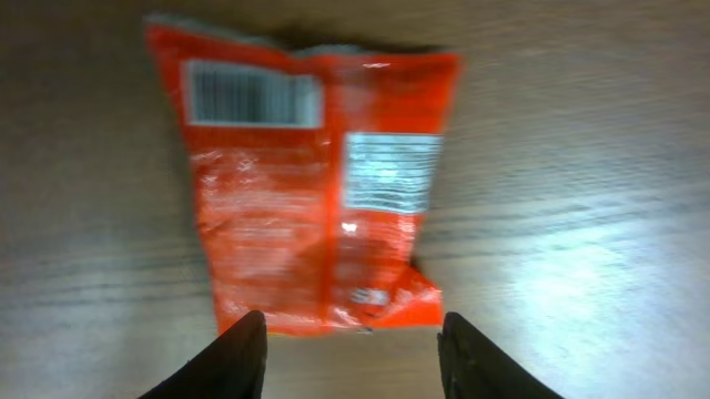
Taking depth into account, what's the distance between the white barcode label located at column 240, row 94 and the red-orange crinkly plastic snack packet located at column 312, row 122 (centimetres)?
Straight line: 2.9 centimetres.
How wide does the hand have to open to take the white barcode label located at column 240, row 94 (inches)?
Roughly 0.9 inches.
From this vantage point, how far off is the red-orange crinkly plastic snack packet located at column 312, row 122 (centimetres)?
About 13.9 centimetres from the camera.
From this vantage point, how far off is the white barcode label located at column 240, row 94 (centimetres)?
The white barcode label located at column 240, row 94 sits about 13.7 centimetres away.
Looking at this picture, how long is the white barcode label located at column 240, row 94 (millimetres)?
Best guess, 52 millimetres.
